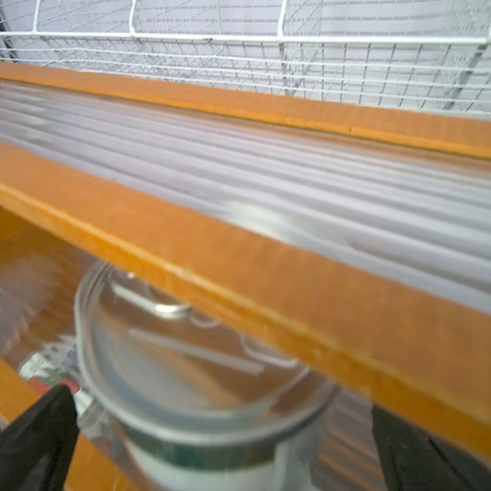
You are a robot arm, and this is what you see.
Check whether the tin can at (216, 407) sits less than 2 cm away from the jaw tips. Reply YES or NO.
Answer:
NO
